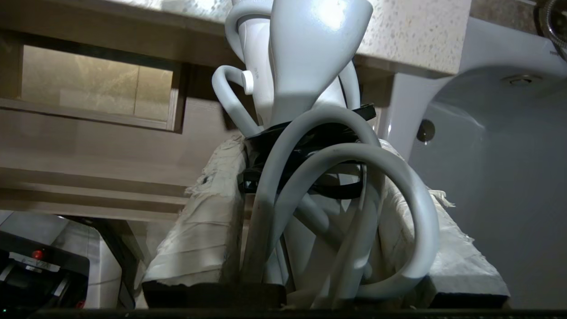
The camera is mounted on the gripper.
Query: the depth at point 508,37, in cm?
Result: 58.5cm.
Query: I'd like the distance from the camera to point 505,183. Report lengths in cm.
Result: 89.7cm.
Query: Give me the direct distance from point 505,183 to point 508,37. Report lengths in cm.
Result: 50.6cm.
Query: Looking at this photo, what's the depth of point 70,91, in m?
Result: 0.743m.
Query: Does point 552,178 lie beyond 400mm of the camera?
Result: Yes.
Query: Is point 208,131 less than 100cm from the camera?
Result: Yes.
